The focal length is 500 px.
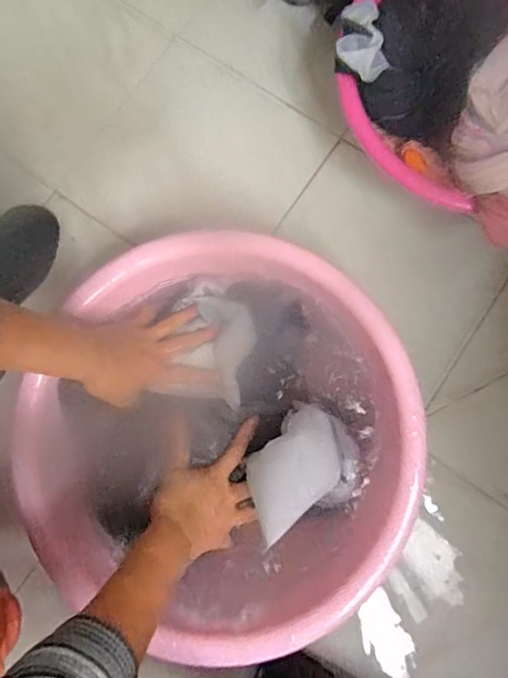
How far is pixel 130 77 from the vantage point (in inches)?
28.23

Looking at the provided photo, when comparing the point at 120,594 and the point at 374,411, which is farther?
the point at 374,411

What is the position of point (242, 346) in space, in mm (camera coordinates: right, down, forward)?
(-13, 5, 598)

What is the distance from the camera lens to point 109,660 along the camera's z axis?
0.380m

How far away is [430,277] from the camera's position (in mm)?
695

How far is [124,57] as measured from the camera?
0.726 metres

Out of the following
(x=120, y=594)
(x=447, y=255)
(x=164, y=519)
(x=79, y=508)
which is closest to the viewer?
(x=120, y=594)

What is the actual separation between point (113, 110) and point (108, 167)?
0.093 meters

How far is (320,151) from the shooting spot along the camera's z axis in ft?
2.278

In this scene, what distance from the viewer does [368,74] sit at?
531 mm

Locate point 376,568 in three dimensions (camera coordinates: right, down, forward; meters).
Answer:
(0.122, 0.222, 0.535)

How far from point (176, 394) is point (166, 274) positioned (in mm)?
139

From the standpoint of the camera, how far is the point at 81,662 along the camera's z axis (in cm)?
36.7

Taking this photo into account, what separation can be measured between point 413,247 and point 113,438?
0.466m

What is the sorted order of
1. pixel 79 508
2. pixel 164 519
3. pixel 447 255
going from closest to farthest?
pixel 164 519, pixel 79 508, pixel 447 255

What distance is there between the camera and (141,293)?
0.597 m

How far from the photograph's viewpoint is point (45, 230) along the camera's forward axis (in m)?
0.694

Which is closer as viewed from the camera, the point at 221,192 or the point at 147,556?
the point at 147,556

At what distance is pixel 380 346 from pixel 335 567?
0.748 ft

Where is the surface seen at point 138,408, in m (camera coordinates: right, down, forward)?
(-0.130, 0.074, 0.582)

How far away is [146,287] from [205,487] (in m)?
0.231

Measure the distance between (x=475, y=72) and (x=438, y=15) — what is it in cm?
13.1
